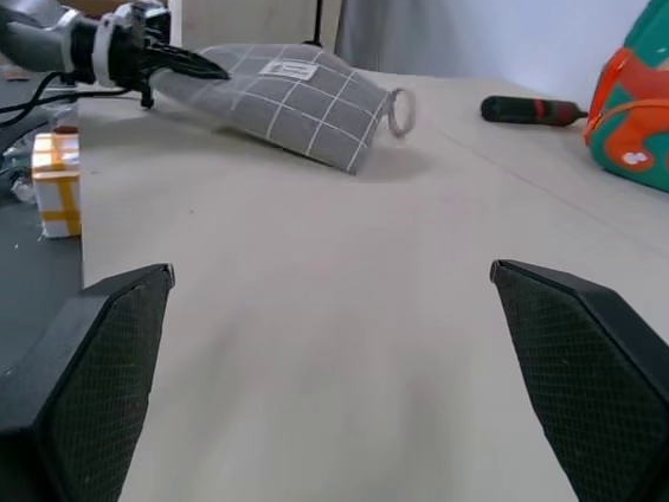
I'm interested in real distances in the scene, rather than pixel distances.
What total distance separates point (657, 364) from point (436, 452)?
134 millimetres

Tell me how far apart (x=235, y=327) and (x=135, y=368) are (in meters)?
0.15

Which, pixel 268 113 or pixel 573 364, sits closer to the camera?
pixel 573 364

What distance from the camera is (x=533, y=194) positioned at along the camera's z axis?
1.444ft

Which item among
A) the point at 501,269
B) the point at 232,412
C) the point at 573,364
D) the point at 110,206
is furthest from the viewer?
the point at 110,206

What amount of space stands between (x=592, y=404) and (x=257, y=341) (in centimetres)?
16.9

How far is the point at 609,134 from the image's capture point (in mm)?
499

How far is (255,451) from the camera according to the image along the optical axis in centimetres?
17.2

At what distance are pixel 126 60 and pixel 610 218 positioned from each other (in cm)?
45.7

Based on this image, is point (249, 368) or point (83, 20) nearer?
point (249, 368)

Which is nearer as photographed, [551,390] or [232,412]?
[551,390]

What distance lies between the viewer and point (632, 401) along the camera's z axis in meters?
0.06

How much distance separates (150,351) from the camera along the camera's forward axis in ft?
0.29

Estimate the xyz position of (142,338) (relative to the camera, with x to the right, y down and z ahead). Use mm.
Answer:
(-35, 16, 84)

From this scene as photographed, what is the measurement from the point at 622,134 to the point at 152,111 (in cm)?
50.7

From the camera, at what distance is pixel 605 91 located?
1.721 ft

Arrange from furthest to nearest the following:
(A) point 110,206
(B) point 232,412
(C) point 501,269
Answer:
1. (A) point 110,206
2. (B) point 232,412
3. (C) point 501,269

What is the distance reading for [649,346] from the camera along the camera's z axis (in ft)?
0.22

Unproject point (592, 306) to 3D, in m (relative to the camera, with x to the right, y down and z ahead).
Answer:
(0.040, 0.008, 0.073)

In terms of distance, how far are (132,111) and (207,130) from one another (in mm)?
98

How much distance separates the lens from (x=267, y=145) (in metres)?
0.47

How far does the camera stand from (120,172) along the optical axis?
0.37 metres

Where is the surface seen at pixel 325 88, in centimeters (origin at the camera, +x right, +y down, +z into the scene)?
(-0.9, -15.0, 42.7)
